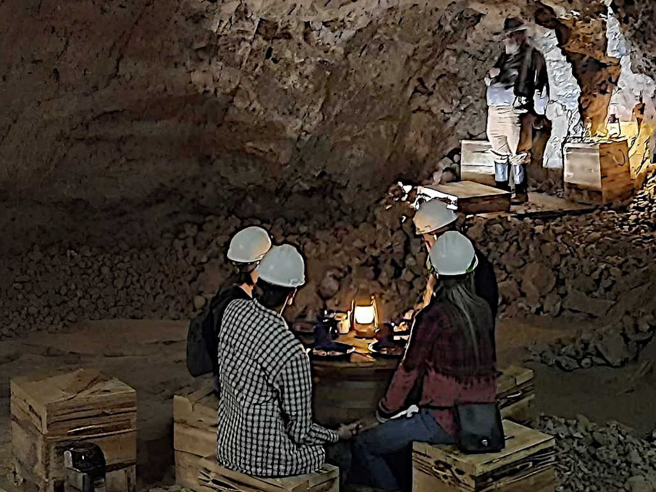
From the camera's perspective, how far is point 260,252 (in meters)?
5.31

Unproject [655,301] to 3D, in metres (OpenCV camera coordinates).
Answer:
(2.81, 0.47, 8.20)

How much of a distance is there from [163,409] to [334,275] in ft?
8.73

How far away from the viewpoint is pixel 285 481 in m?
4.67

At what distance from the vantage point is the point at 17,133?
785 cm

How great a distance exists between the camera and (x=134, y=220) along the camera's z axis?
9.19 metres

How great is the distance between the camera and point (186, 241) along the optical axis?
9.24 m

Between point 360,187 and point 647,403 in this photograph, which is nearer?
point 647,403

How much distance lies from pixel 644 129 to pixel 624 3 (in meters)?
3.61

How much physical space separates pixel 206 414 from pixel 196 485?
402 millimetres

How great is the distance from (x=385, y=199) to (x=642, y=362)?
11.9 ft

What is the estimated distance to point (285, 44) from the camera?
851cm

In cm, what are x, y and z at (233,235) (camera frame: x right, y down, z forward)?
(-93, -11, 934)

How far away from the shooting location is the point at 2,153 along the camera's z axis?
25.9 ft

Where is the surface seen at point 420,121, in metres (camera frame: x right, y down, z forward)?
(1.03, -1.39, 10.67)

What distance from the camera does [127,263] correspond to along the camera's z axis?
8.96m

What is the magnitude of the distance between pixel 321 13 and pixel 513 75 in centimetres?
418

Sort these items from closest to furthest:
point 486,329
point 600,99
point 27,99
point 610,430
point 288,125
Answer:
point 486,329 < point 610,430 < point 27,99 < point 288,125 < point 600,99

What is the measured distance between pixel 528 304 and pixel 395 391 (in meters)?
4.25

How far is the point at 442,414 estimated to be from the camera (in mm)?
4848

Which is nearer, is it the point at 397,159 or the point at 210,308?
the point at 210,308

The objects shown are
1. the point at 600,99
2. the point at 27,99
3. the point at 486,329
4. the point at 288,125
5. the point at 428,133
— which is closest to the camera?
the point at 486,329
